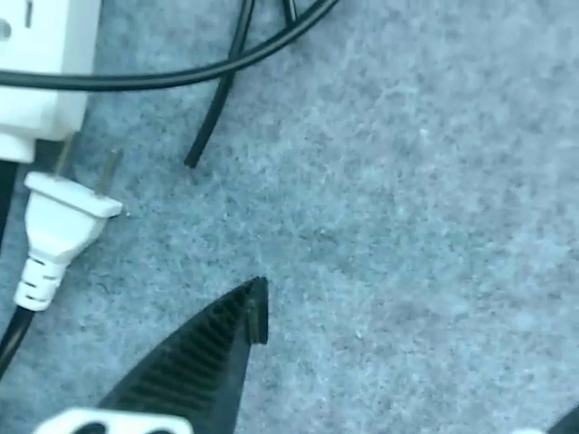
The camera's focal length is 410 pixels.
Camera-to-surface at [109, 291] range?
A: 191 millimetres
B: 126 millimetres

B

What's the as-the-crow-flies distance from the surface at [109, 291] to the two-prong plug at [63, 221]?
A: 87 millimetres
B: 48 millimetres
C: 26 millimetres

C

What's the camera depth reading for the two-prong plug at [63, 221]?
A: 356 millimetres
B: 201 millimetres
C: 113 millimetres
D: 631 millimetres

C

How far does the surface at [517, 221] lie from the point of view of this shot?
A: 127 millimetres
B: 73 millimetres
C: 220 millimetres
D: 42 millimetres

A

depth of the surface at [413, 120]
A: 29 millimetres
B: 60 millimetres
C: 123 millimetres
D: 253 millimetres

C

how far away is the surface at [289, 66] from the surface at [147, 207]
A: 60 millimetres
B: 31 millimetres

A

Range to the surface at [356, 242]?
A: 126 millimetres
B: 283 millimetres
C: 189 millimetres

A

